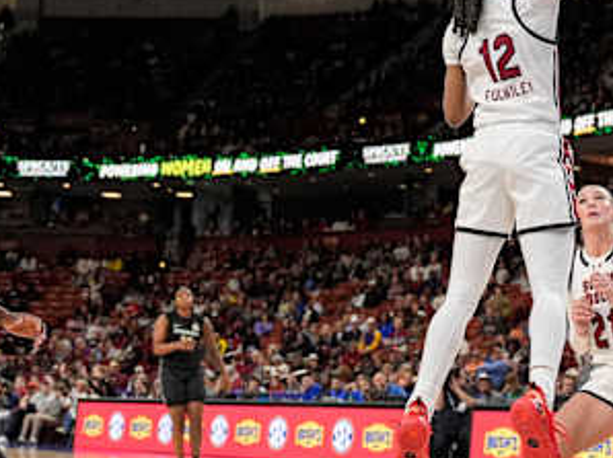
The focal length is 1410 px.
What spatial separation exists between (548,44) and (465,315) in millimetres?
1170

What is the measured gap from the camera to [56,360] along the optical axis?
1346 inches

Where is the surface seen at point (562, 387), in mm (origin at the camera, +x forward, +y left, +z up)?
(18707, -3425, -2120)

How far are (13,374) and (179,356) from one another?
61.9 feet

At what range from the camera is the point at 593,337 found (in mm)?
6542

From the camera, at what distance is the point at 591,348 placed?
260 inches

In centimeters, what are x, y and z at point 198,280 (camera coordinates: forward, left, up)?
(3682, 279, -133)

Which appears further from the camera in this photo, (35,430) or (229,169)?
(229,169)

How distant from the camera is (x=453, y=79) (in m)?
5.98

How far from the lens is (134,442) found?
77.4 feet

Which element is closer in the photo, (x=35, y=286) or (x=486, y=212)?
(x=486, y=212)

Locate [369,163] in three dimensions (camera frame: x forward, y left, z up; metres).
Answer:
(33.48, -1.50, 1.57)

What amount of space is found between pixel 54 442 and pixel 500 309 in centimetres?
866

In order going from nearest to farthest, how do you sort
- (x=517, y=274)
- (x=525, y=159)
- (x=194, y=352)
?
(x=525, y=159), (x=194, y=352), (x=517, y=274)

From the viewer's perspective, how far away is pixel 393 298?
3063 centimetres

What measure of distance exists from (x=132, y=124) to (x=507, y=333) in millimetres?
18342

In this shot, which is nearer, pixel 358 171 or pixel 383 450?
pixel 383 450

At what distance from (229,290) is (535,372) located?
2988 centimetres

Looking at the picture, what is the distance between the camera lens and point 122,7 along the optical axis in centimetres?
4299

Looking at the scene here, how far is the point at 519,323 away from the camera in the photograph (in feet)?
84.4

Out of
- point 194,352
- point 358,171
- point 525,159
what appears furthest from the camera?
point 358,171

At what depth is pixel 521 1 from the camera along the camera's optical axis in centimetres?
575

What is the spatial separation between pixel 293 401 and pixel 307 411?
1.70ft
